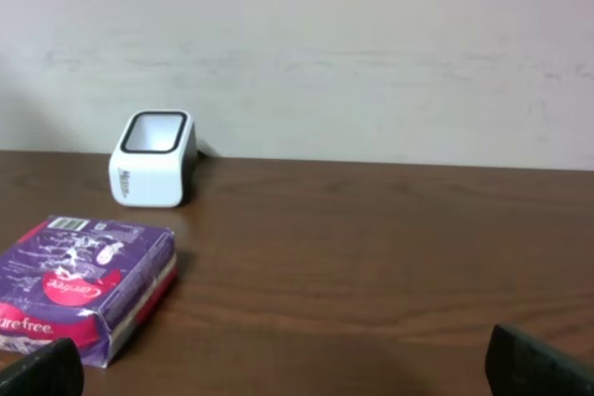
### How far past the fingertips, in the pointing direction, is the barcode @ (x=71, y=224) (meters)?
About 0.244 meters, forward only.

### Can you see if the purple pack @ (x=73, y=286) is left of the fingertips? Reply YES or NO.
YES.

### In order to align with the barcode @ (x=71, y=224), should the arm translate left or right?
Left, judging by the image.

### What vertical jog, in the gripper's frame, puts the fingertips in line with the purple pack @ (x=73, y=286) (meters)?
Shift 0.086 meters down.

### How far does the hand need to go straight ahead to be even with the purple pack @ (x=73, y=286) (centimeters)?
16.4 centimeters or so.

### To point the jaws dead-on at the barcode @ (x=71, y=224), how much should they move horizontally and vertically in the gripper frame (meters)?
Move the gripper 0.180 meters left and 0.076 meters down.

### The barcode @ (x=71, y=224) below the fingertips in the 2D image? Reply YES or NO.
NO.

